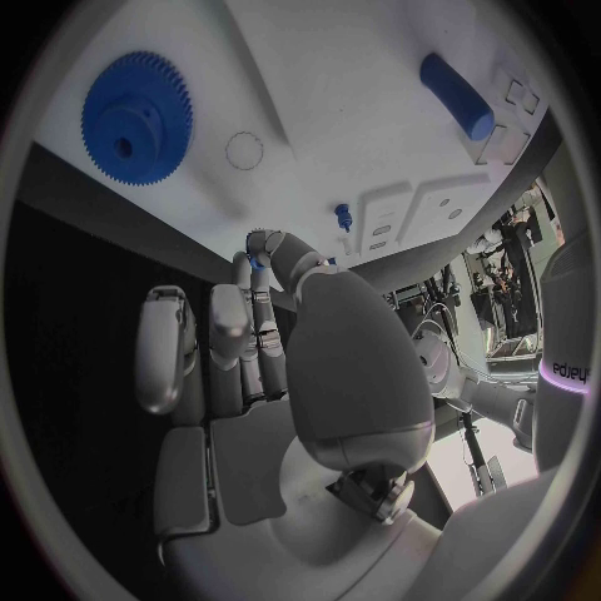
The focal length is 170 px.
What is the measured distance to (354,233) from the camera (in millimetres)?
195

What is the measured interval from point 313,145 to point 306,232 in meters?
0.094

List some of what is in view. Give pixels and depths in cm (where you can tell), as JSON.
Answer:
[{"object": "small blue peg", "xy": [341, 214], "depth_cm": 14.7}, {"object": "blue gear", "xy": [137, 119]}, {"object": "blue cylinder", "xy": [456, 94]}]

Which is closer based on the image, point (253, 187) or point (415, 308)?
point (253, 187)

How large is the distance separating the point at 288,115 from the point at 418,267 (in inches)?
19.78

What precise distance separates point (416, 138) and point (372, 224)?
92 millimetres

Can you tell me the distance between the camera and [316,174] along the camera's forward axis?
0.110m

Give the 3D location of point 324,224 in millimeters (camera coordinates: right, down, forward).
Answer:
(30, -64, 171)

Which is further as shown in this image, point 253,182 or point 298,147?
point 253,182

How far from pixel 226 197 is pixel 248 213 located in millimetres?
25

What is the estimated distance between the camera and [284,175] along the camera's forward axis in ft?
0.352

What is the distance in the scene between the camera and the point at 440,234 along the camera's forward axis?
0.222 meters

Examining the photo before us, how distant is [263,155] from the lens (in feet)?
0.296

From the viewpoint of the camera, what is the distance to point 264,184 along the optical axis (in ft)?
0.364

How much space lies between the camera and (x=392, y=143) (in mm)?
86

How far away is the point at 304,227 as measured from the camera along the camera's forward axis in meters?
0.169

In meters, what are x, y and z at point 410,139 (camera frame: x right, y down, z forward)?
(0.081, -0.092, 0.083)

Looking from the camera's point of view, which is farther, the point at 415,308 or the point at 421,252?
the point at 415,308
